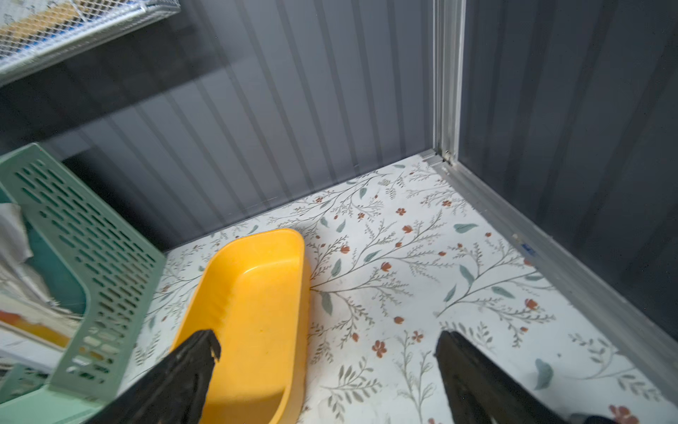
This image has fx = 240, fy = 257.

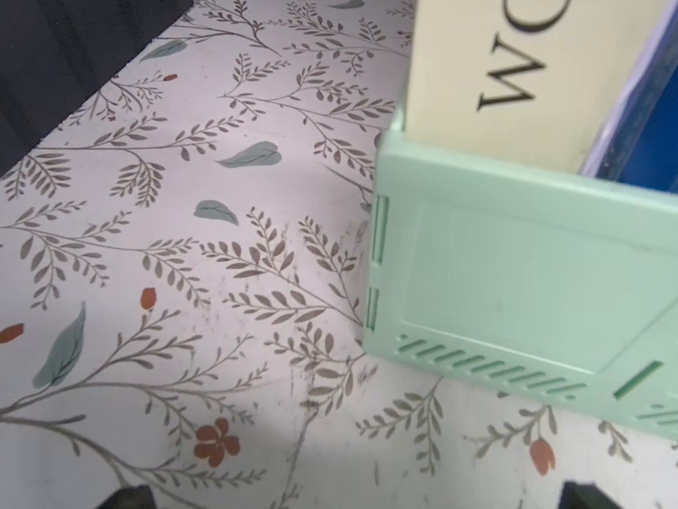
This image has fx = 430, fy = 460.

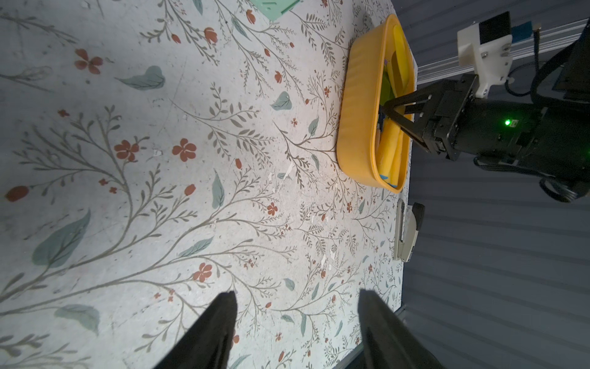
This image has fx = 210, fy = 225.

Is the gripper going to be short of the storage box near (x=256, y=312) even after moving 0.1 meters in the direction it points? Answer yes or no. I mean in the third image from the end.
yes
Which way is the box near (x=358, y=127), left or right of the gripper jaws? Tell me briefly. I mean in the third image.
Right, as far as I can tell.
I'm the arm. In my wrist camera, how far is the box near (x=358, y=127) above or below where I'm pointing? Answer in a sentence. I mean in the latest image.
That's 0.025 meters up, gripper frame.
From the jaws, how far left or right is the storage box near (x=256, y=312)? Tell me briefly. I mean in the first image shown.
Looks like 0.113 meters left.
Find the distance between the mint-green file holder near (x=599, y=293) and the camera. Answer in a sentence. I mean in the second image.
Its depth is about 0.094 meters.
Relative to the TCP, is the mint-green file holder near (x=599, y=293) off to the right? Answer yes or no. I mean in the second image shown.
yes
